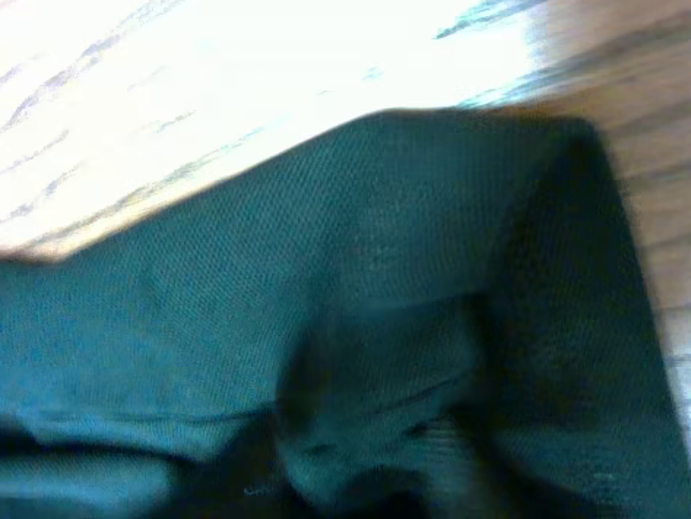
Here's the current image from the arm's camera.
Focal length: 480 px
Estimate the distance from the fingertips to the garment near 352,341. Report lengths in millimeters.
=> 18 mm
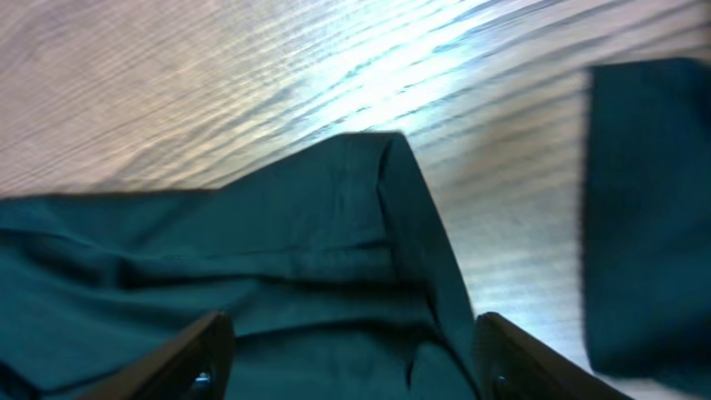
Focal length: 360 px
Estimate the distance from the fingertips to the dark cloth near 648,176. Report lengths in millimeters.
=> 156 mm
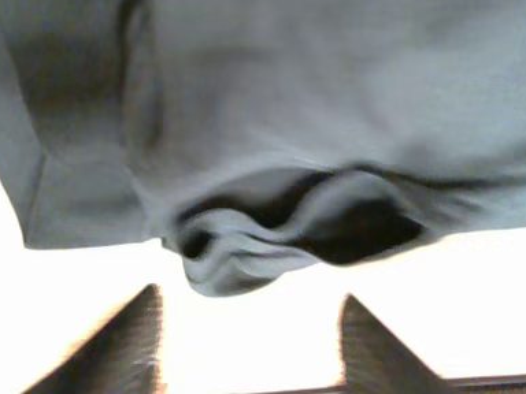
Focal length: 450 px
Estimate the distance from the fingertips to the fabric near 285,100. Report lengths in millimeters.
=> 120 mm
